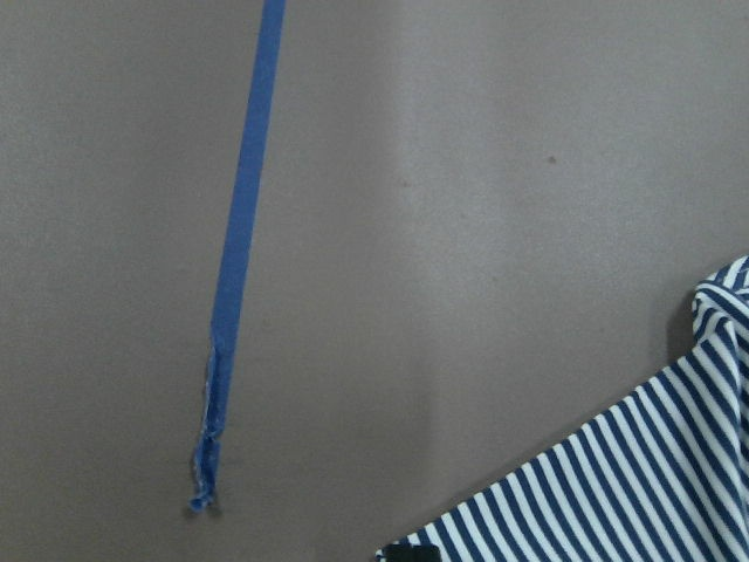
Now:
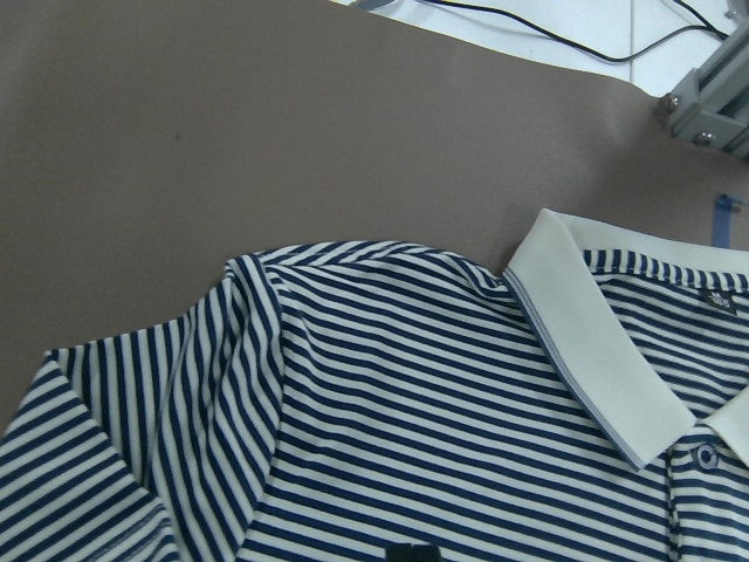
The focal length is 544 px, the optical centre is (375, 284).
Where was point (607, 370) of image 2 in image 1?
out of view
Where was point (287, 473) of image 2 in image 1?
out of view
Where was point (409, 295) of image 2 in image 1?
out of view
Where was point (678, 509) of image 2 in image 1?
out of view
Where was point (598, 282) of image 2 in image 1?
out of view
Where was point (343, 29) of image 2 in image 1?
out of view
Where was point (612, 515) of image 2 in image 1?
out of view
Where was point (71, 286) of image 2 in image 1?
[526, 356]
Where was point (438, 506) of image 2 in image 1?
out of view
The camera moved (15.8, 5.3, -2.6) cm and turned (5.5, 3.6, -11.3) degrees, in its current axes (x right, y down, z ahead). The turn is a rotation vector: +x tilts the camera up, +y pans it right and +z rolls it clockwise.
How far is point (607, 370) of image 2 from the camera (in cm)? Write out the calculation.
In image 1: out of view, so can't triangulate
Estimated depth ~ 23.7 cm
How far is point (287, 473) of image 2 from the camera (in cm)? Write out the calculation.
In image 1: out of view, so can't triangulate
Estimated depth ~ 20.6 cm
